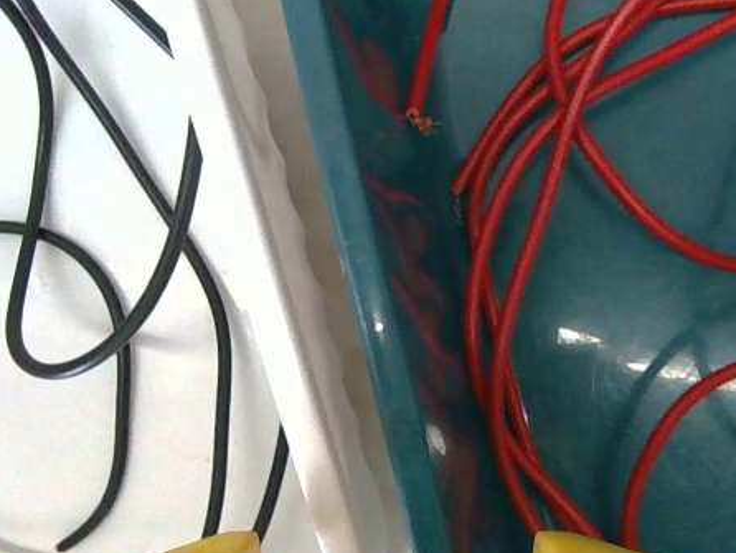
Question: What's the depth to point <679, 61> in inches?
Answer: Approximately 5.5 inches.

Question: how far between point <439, 86> and point <332, 167>
Give it in inches.
Answer: Approximately 2.6 inches.

Question: Checking: how far is point <439, 86> from my camera right now in inches?
Answer: Approximately 5.8 inches.

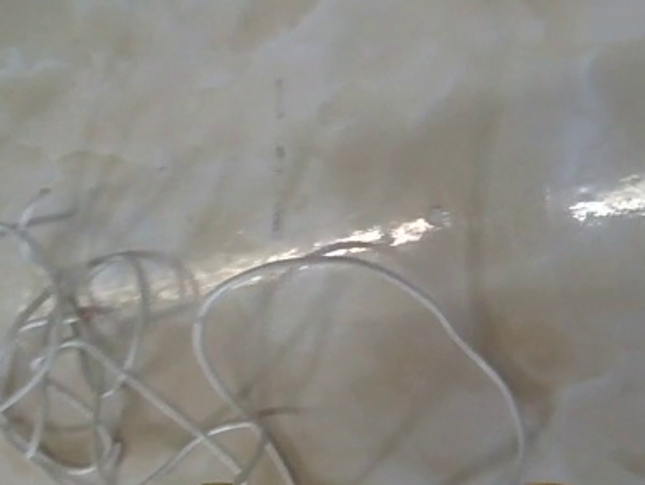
Question: What's the depth to point <246, 157> in inches?
Answer: Approximately 6.7 inches.

Question: how far between point <236, 118> and point <391, 271>
Give it in inches.
Answer: Approximately 2.2 inches.

Question: Checking: how far is point <315, 174> from my camera right now in inches?
Answer: Approximately 6.5 inches.

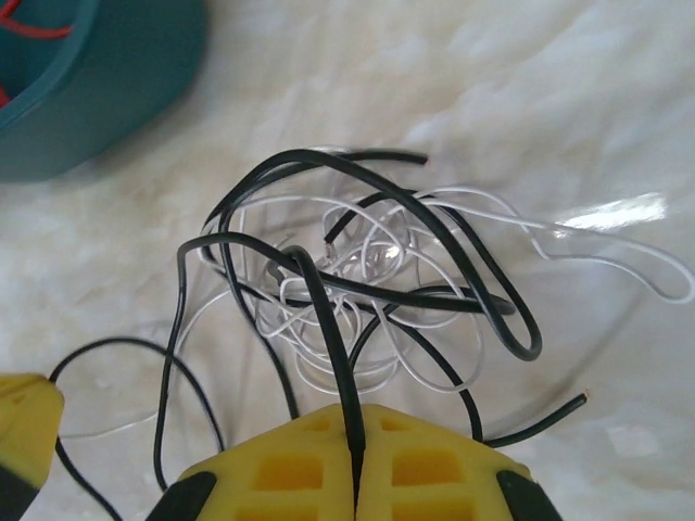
Question: What's the depth to point <616, 322> in inches?
Answer: Approximately 5.7 inches.

Question: how far between point <444, 407> and point <90, 107>
Give it in inches.
Answer: Approximately 6.7 inches.

Question: Checking: how far is point <632, 233> from my camera right now in inches?
Answer: Approximately 5.6 inches.

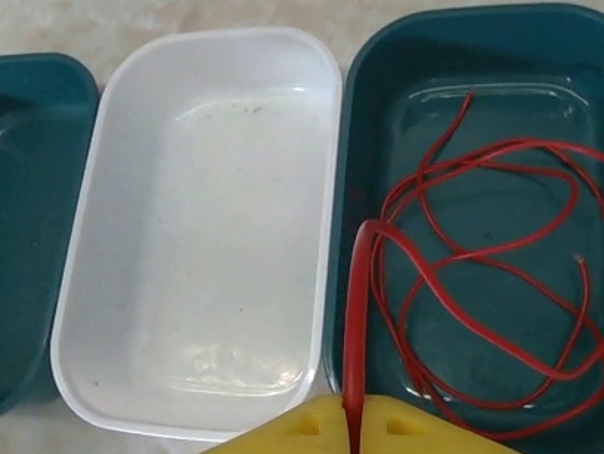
Question: What's the depth to point <19, 45> in inches?
Answer: Approximately 20.3 inches.

Question: how far between point <102, 105> and point <198, 438>
Give it in inches.
Answer: Approximately 8.5 inches.

Question: Checking: how far is point <381, 361> from my camera right now in inches?
Answer: Approximately 13.7 inches.

